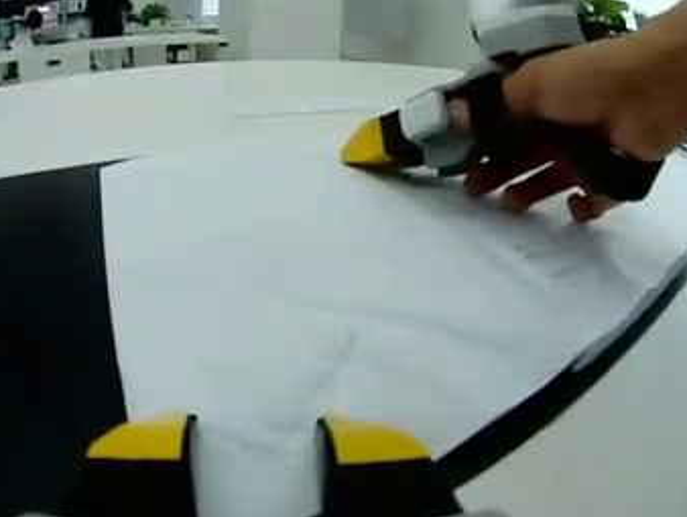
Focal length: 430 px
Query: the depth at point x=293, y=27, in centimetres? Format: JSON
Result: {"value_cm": 259.7}
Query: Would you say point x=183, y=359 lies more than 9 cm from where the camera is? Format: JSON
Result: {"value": true}
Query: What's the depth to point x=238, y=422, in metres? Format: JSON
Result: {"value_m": 0.122}
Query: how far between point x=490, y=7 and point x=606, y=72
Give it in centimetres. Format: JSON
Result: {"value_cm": 8.3}
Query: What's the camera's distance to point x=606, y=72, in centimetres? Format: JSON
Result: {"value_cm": 15.9}
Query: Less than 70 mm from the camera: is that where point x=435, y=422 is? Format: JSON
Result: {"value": false}
